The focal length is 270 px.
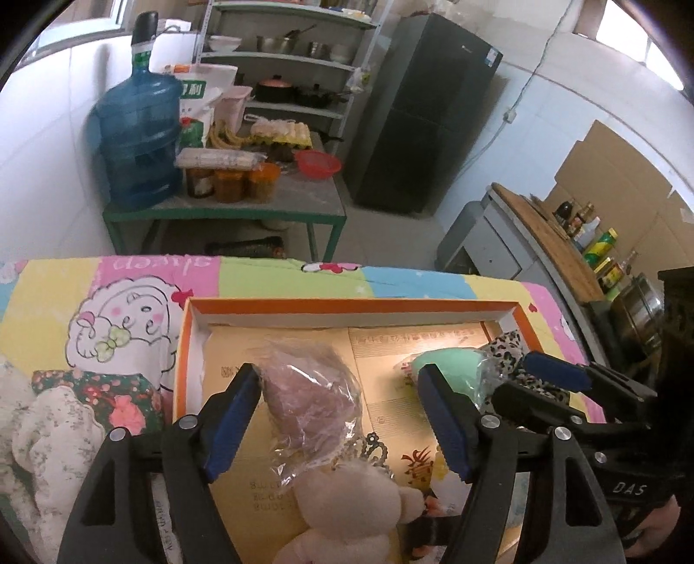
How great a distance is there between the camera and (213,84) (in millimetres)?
693

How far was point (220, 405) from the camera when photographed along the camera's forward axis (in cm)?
8.1

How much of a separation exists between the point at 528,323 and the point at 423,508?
0.700 feet

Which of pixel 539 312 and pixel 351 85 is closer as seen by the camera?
pixel 539 312

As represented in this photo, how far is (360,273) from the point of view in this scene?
0.812 feet

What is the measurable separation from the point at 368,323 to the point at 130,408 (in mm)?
166

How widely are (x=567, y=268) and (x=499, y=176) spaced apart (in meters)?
1.060

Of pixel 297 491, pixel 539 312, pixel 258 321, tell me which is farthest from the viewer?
pixel 539 312

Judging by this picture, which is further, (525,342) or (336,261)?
(336,261)

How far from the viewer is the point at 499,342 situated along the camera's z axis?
19.6cm

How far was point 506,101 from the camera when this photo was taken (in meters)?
1.170

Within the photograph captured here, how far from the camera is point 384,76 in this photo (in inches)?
51.65

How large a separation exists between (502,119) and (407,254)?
46.82 inches

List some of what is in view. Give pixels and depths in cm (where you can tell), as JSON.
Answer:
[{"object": "green-framed table", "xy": [226, 213], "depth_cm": 70.3}, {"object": "shallow orange-rimmed cardboard box", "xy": [347, 305], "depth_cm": 18.2}, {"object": "pale pink plush toy", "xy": [347, 512], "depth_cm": 8.8}, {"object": "floral-print quilted cloth", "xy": [78, 412]}, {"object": "blue water jug", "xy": [135, 139]}]

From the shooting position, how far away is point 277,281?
0.213m

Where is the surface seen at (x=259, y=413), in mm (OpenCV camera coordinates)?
(-50, 69, 144)

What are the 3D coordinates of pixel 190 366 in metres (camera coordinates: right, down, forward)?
(-0.089, 0.041, 0.135)

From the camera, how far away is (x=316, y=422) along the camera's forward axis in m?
0.106
